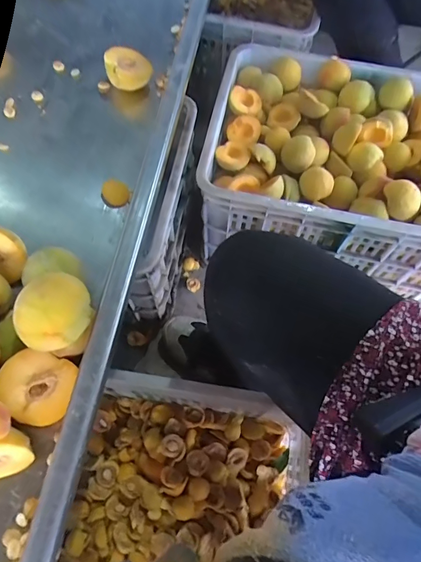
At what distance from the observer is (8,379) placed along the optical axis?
331mm

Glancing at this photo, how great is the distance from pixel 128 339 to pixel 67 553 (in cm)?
36.9

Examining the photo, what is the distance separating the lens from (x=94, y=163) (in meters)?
0.49

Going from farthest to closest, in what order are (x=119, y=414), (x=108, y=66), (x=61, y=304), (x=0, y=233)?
(x=119, y=414), (x=108, y=66), (x=0, y=233), (x=61, y=304)

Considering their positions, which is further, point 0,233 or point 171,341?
point 171,341

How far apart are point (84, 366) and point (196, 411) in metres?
0.29

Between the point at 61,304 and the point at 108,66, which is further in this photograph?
the point at 108,66

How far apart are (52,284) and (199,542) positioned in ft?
1.40

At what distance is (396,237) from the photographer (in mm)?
664

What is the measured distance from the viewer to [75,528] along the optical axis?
1.798ft

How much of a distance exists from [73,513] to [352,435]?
1.421 feet

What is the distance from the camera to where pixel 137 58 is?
49.5 centimetres

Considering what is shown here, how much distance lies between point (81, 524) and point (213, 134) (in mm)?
625

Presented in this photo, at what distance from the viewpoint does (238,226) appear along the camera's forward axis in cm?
73.2

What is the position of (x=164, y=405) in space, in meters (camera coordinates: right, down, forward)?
(-0.068, 0.186, 0.590)

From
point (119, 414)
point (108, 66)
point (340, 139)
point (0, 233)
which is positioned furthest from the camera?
point (340, 139)

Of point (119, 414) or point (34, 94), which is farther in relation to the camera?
point (119, 414)

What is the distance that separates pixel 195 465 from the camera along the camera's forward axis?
55.9cm

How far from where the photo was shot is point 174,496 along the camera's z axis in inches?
21.54

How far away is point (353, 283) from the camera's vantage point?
1.299 ft

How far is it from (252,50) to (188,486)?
0.79 metres

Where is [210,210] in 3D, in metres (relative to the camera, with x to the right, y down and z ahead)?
(0.000, -0.123, 0.692)

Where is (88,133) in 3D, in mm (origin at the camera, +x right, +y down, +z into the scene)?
(-153, -184, 498)
